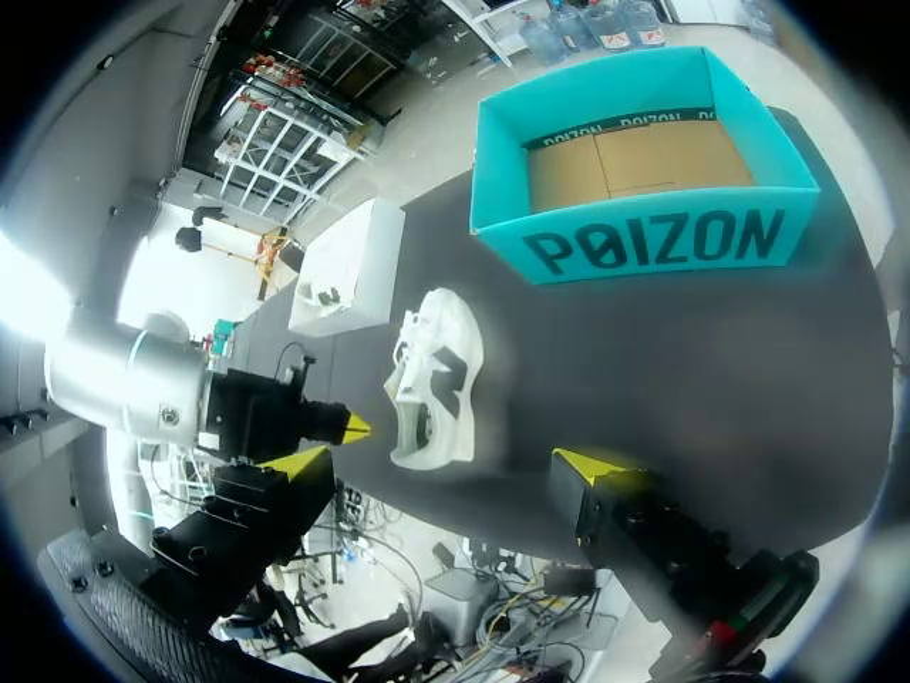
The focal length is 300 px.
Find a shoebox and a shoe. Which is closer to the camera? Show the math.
Shoebox: pixel (633, 162), depth: about 33.9 cm
Shoe: pixel (437, 356), depth: about 42.2 cm
Comparison: 33.9 < 42.2
Answer: shoebox
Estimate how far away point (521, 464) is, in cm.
38.7
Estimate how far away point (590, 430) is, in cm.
33.5
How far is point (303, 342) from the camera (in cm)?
95.6
